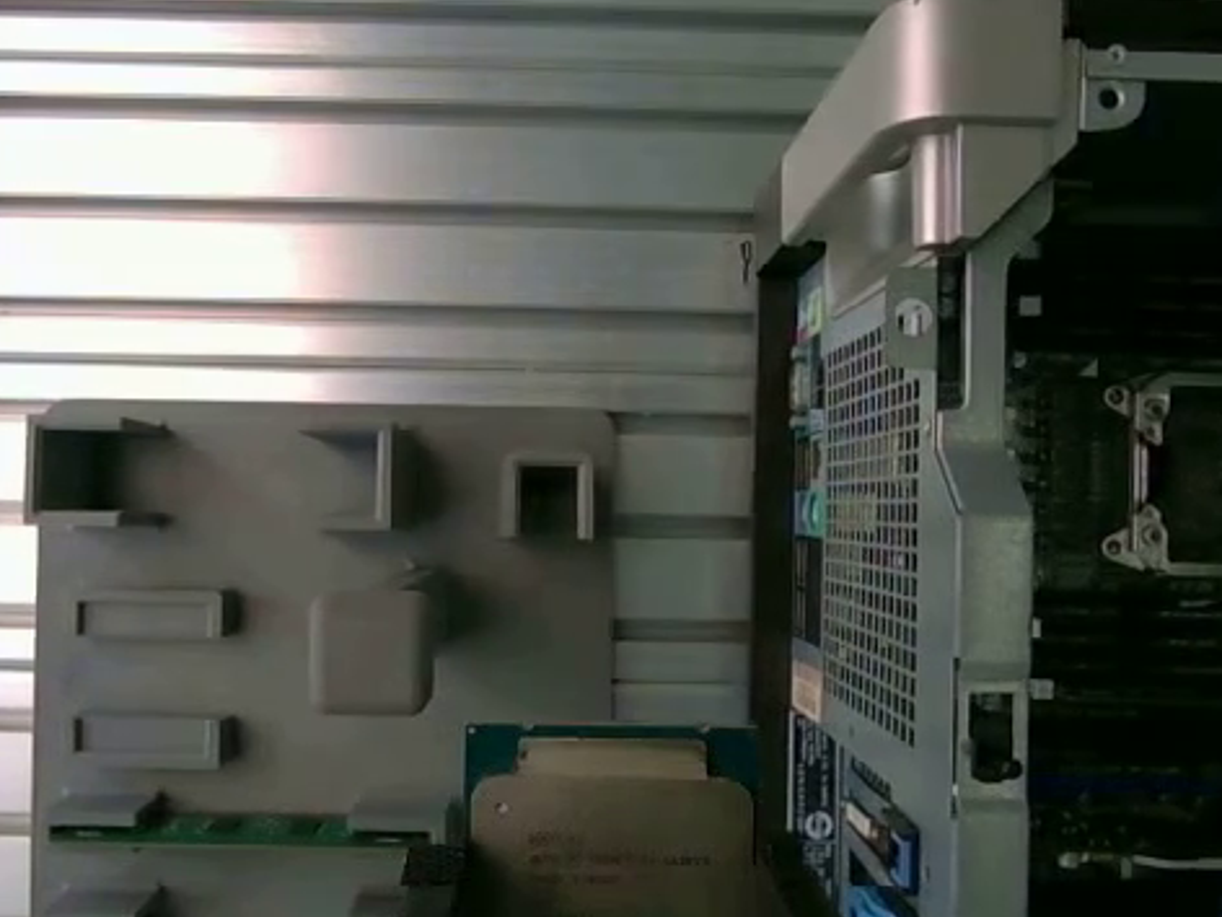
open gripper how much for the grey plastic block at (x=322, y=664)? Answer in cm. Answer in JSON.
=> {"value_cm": 2.9}
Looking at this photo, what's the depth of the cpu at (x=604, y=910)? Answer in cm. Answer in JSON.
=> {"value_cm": 15.2}
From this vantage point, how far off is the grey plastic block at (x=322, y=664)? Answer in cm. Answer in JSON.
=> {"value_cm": 25.0}
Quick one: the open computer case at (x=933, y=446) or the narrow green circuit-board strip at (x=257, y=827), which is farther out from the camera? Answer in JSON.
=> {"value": "narrow green circuit-board strip"}
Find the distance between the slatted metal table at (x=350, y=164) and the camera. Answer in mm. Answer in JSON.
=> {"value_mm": 402}
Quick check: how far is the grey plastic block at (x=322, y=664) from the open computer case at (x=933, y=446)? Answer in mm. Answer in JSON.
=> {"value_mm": 156}
